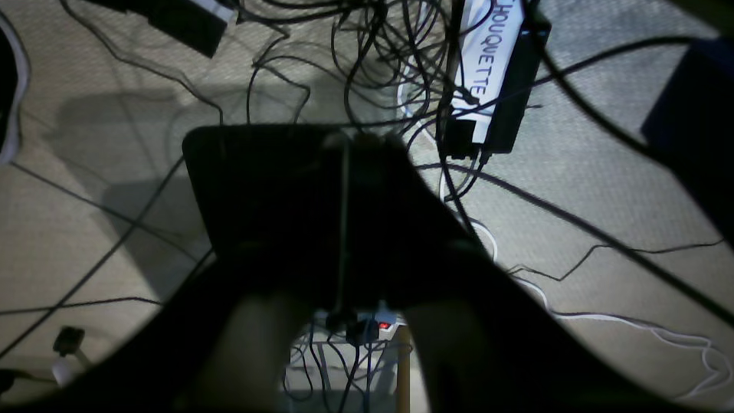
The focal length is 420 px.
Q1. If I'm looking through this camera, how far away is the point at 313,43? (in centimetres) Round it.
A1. 59 centimetres.

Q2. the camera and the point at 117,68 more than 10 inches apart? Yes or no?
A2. Yes.

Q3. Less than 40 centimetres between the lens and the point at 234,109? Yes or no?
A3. No.

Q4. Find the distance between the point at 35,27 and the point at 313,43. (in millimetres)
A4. 418 millimetres.

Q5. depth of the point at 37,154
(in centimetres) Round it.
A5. 74 centimetres.

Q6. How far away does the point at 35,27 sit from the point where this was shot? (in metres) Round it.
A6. 0.60 metres.

